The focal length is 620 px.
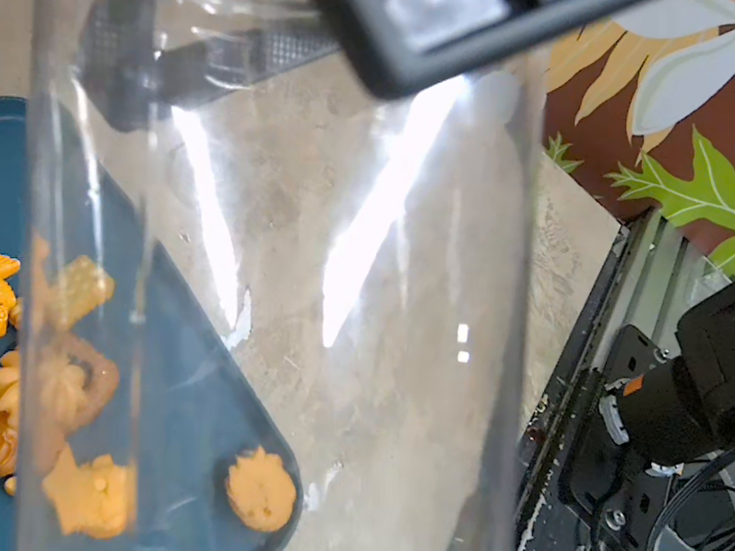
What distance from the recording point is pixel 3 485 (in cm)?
26.9

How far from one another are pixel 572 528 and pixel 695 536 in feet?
0.39

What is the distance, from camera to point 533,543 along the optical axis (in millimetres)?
432

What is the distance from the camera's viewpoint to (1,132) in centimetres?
35.7

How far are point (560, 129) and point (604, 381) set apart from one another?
331 millimetres

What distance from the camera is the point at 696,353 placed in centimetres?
45.3

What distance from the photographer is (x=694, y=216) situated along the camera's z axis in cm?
74.8

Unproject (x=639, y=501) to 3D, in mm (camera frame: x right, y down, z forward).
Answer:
(187, 151, 494)

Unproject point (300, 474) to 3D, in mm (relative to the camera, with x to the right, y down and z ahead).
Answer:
(-7, 17, 57)

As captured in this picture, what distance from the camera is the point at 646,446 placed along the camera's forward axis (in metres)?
0.50

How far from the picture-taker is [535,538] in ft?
1.43

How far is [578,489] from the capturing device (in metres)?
0.47

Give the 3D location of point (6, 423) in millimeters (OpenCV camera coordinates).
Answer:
(-166, 64, 262)

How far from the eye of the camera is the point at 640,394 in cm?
50.2
